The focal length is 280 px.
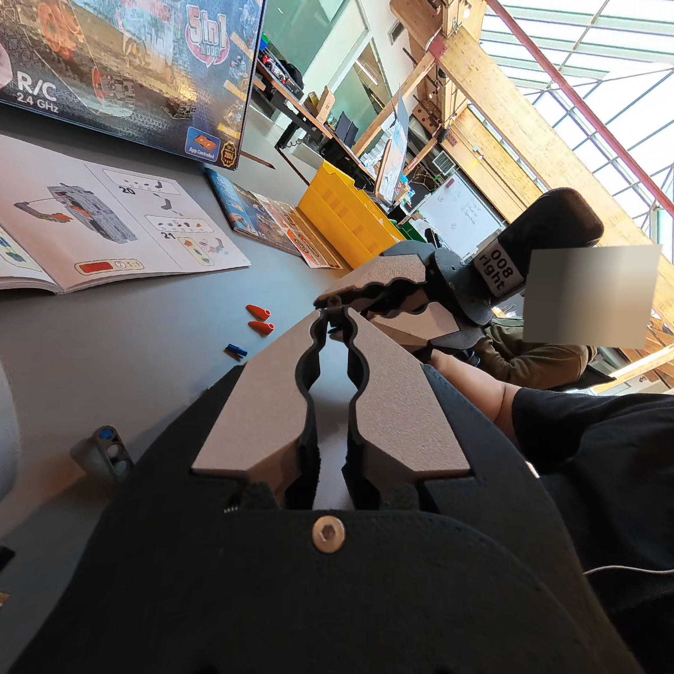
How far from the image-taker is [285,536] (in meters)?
0.05

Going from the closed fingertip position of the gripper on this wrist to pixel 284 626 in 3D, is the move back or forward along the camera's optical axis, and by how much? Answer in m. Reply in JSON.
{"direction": "back", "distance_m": 0.112}

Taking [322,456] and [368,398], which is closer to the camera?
[368,398]

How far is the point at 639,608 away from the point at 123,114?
1.793 ft

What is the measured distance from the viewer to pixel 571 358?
1.03 m

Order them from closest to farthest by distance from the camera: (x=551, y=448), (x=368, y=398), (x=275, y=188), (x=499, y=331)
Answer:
(x=368, y=398), (x=551, y=448), (x=275, y=188), (x=499, y=331)

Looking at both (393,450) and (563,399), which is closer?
(393,450)

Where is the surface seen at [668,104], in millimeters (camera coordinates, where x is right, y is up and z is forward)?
(5271, 3694, 4491)

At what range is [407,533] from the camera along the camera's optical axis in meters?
0.05

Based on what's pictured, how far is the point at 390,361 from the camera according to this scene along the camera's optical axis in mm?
97

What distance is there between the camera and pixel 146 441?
0.14 m

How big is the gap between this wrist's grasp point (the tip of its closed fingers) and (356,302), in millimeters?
57

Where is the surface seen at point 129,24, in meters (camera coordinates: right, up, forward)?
(-0.164, 0.247, 0.223)

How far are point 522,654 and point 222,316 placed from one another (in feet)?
0.79

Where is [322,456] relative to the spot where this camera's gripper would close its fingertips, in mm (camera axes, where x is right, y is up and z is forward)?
(-11, -108, 69)

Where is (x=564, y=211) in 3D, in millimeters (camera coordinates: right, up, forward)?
(142, 78, 176)

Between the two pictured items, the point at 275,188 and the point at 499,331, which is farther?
the point at 499,331

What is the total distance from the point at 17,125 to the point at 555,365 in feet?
4.44

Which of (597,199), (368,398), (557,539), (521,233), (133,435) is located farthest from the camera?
(597,199)

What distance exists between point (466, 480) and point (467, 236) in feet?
13.71

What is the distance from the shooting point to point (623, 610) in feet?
0.64

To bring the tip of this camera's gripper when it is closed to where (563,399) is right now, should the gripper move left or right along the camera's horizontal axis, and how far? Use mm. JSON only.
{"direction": "right", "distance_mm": 302}

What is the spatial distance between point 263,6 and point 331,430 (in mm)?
478

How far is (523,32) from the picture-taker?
460.7 cm

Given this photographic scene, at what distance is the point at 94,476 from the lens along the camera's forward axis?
12.3cm

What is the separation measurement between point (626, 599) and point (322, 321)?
0.950 ft

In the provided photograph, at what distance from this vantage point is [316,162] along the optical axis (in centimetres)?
435.8
